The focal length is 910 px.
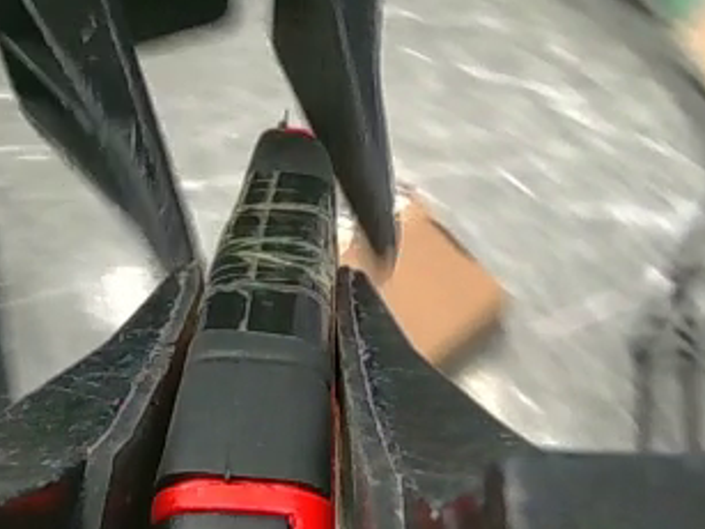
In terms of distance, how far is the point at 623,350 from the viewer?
562 millimetres

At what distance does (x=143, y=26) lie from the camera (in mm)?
216

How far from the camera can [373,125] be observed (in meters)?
0.189

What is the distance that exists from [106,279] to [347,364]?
544 mm

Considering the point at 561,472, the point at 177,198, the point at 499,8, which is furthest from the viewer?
the point at 499,8

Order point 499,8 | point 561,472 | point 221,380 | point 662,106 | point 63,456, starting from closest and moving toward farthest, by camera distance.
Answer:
1. point 561,472
2. point 63,456
3. point 221,380
4. point 662,106
5. point 499,8

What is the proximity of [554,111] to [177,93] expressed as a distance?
27.5 centimetres

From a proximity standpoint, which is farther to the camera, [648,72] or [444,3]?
[444,3]

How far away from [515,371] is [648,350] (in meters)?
0.080

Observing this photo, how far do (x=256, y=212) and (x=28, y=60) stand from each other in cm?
8.6

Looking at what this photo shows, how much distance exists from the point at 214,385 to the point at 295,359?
0.036 feet

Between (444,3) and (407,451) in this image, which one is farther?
(444,3)

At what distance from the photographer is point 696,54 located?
1.825 ft

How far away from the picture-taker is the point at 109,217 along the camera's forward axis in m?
0.636

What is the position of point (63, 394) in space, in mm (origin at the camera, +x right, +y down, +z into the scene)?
(-30, 13, 92)

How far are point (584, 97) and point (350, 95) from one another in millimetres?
474

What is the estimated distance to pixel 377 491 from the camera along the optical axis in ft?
0.221

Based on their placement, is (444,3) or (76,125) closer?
(76,125)

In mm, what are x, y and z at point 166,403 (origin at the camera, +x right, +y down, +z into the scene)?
(-21, 15, 102)

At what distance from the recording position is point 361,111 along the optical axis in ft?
0.615

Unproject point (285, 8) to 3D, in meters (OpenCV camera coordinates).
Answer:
(-0.015, -0.059, 0.204)

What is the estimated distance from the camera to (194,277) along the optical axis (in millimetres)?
139

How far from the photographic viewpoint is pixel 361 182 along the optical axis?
0.195 meters
